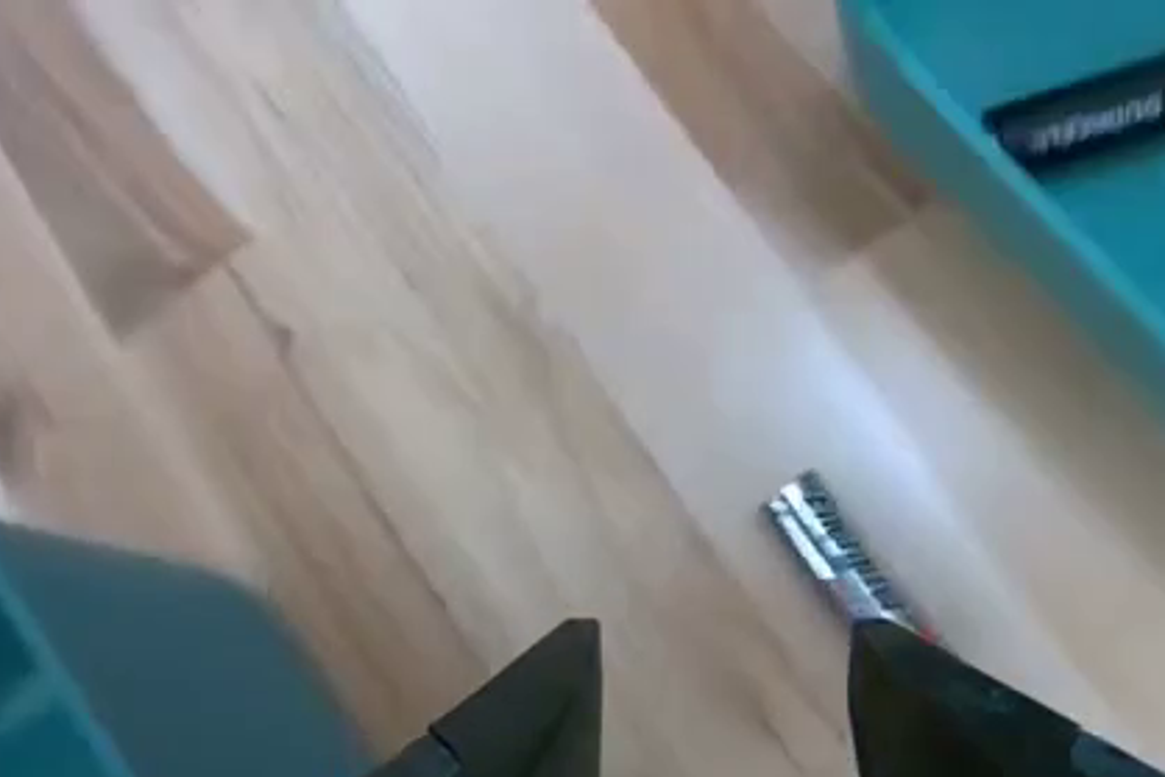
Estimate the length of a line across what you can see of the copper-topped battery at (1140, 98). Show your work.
Actual size ≈ 1.3 cm
Opposite edges: (1131, 65), (1152, 137)
Apparent size = √((1152 - 1131)² + (137 - 65)²) = 75 px
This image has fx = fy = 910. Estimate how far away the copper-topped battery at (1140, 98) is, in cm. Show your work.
Depth = focal length · actual size / apparent size = 910 · 1.3 / 75 = 15.8 cm
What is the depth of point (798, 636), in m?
0.177
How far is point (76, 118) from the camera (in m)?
0.213
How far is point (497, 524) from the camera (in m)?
0.189
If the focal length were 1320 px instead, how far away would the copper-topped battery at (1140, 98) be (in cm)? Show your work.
Depth = focal length · actual size / apparent size = 1320 · 1.3 / 75 = 22.9 cm
